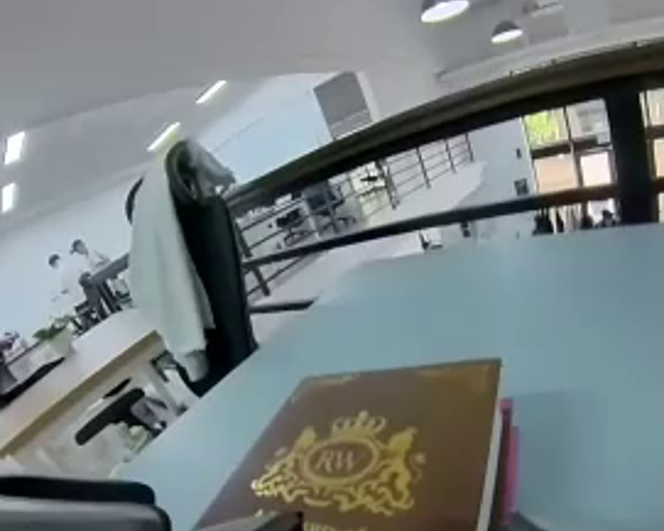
How much distance separates the camera from the surface at 618,480?
0.16 metres.
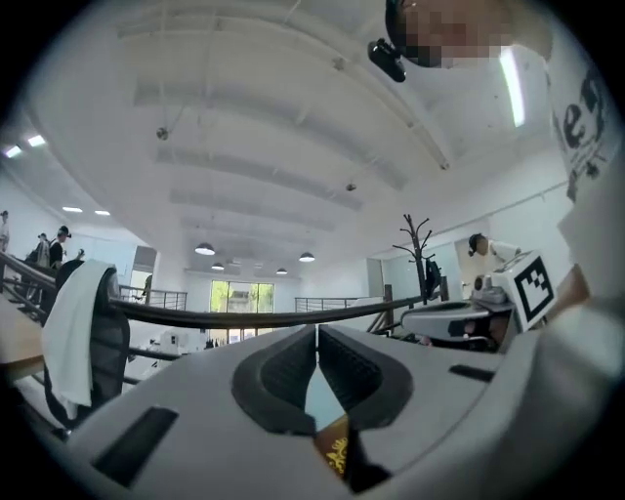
How much distance separates the camera from the surface at 327,157?
2.75 metres.
